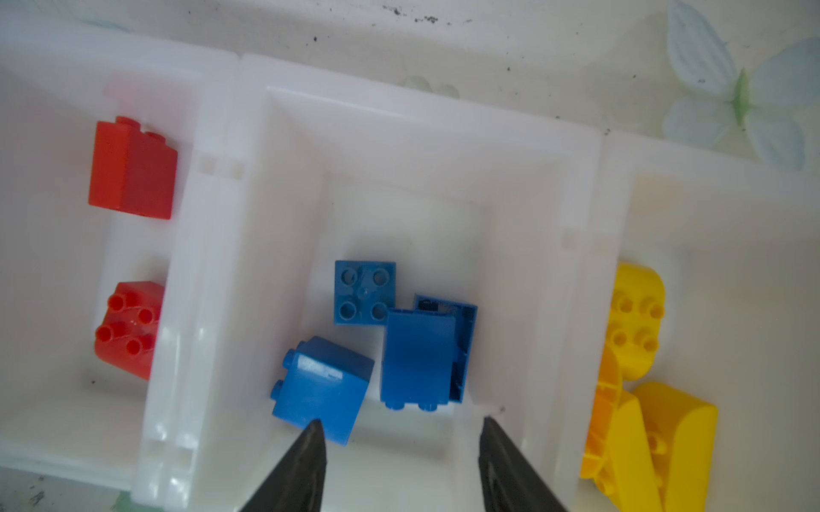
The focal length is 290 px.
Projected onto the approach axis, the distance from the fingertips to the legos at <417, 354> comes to 5 centimetres.
